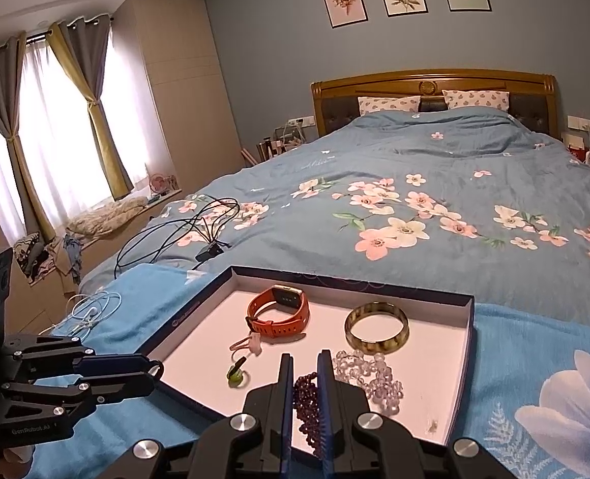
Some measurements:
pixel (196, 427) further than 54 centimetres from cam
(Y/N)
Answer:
N
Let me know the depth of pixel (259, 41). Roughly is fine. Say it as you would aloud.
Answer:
two hundred thirty-seven centimetres
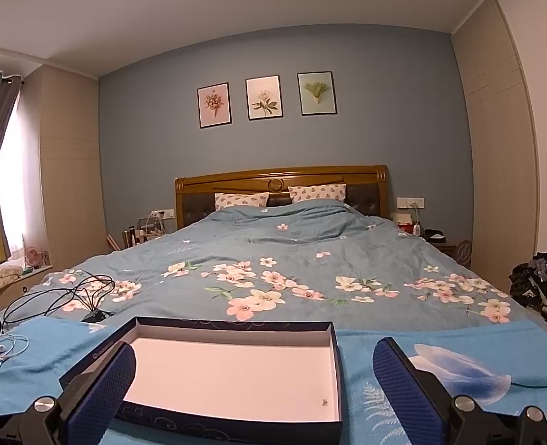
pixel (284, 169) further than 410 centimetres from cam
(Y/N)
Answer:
N
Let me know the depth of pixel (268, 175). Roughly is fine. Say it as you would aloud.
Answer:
two hundred thirty-eight centimetres
